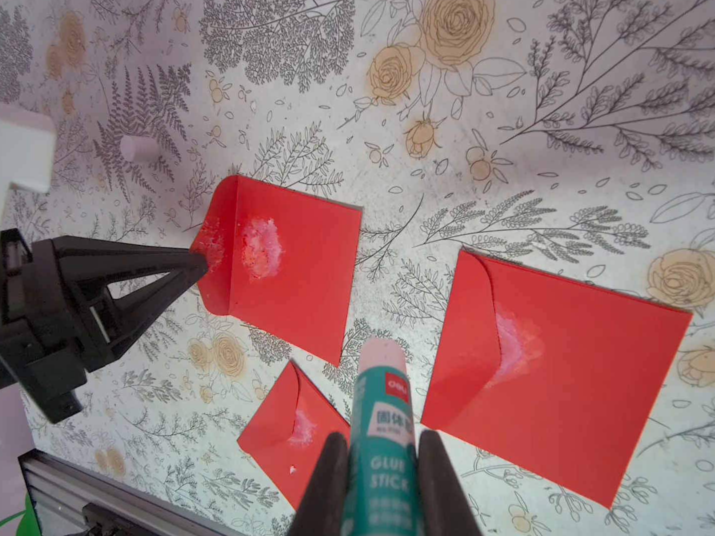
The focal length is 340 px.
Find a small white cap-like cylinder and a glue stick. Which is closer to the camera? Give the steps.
Small white cap-like cylinder: pixel (138, 147), depth ≈ 28.1 cm
Glue stick: pixel (382, 404), depth ≈ 8.5 cm
Depths: 8.5 < 28.1
Closer to the camera: glue stick
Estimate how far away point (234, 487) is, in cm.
32.6
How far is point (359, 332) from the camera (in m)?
0.233
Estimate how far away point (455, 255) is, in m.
0.196
